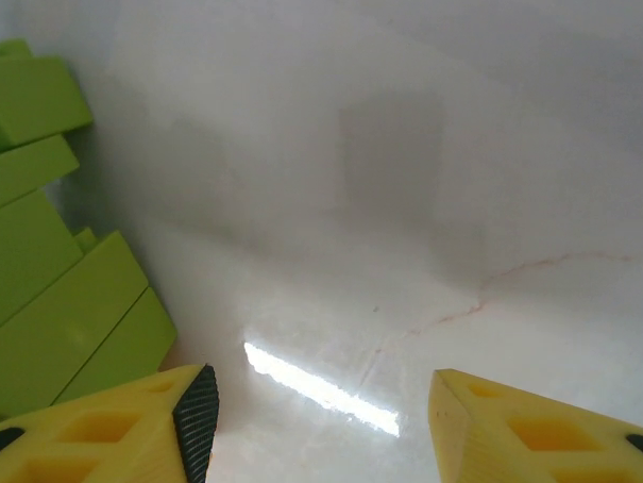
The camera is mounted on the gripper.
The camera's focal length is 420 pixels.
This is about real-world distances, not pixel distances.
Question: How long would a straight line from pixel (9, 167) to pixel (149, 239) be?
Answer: ~4.4 cm

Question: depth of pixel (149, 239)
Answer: 12.6 cm.

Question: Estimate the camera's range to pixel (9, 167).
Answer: It's 8.8 cm away.

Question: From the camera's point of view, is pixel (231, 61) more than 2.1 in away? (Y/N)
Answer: Y

